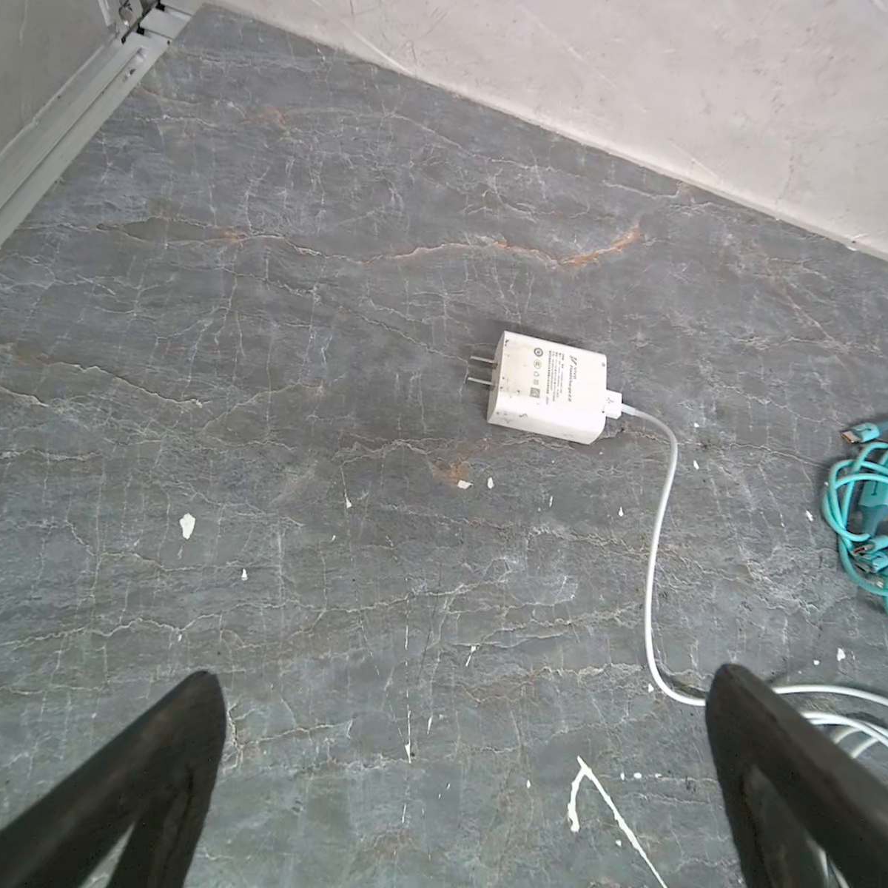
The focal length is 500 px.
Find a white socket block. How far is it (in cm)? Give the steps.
Location: (550, 396)
Endpoints: (546, 434), (566, 345)
Apparent size = √((566 − 546)² + (434 − 345)²) = 91 px
Real size ≈ 4.7 cm
Distance from the camera = focal length × real size ÷ apparent size = 500 × 4.7 ÷ 91 = 25.8 cm
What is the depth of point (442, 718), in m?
0.216
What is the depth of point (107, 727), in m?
0.193
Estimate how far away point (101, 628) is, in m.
0.205
